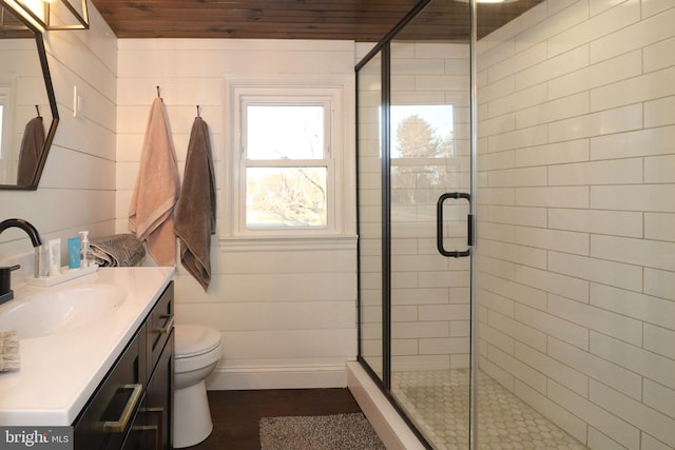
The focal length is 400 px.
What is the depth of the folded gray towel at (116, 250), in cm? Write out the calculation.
Edge pixels: (88, 251), (145, 251)
Actual span ≈ 27.9 cm
Span in pixels = 145 - 88 = 57 px
Distance from the camera = focal length · actual span / span in pixels = 400 · 27.9 / 57 = 195.8 cm
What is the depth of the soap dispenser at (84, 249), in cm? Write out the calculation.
Edge pixels: (83, 230), (85, 267)
Actual span ≈ 14.9 cm
Span in pixels = √((85 - 83)² + (267 - 230)²) = 37 px
Distance from the camera = focal length · actual span / span in pixels = 400 · 14.9 / 37 = 161.1 cm
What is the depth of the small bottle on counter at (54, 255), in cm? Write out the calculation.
Edge pixels: (54, 238), (54, 275)
Actual span ≈ 13.1 cm
Span in pixels = 275 - 238 = 37 px
Distance from the camera = focal length · actual span / span in pixels = 400 · 13.1 / 37 = 141.6 cm
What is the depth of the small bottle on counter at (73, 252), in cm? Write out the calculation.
Edge pixels: (74, 237), (74, 268)
Actual span ≈ 12.3 cm
Span in pixels = 268 - 237 = 31 px
Distance from the camera = focal length · actual span / span in pixels = 400 · 12.3 / 31 = 158.7 cm
